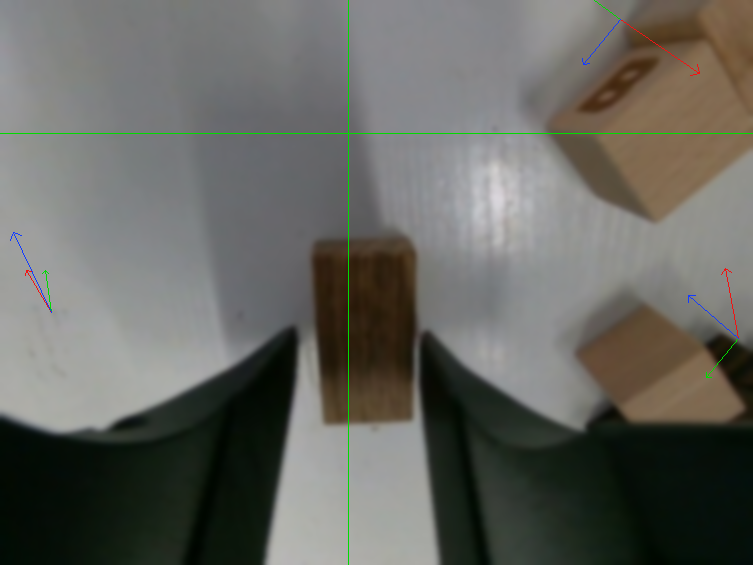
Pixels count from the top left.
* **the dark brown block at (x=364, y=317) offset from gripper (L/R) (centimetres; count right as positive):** 0.3
